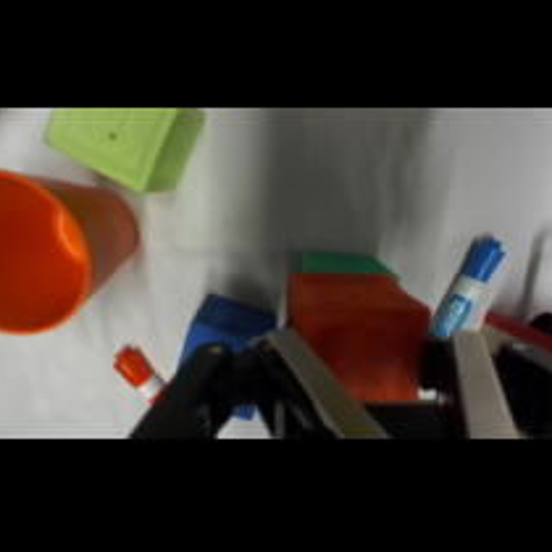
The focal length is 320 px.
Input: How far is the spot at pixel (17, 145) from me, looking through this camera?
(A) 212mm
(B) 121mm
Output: (A) 212mm
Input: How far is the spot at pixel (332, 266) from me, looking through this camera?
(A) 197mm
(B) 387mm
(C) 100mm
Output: (A) 197mm
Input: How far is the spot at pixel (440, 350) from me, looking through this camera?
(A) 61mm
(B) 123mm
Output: (B) 123mm
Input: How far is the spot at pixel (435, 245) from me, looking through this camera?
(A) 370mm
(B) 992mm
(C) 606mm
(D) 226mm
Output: (D) 226mm
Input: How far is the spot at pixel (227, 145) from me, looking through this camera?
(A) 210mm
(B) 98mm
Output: (A) 210mm
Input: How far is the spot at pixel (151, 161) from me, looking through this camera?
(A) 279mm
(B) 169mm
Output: (B) 169mm
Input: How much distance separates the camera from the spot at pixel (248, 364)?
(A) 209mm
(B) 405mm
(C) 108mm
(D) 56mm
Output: (C) 108mm
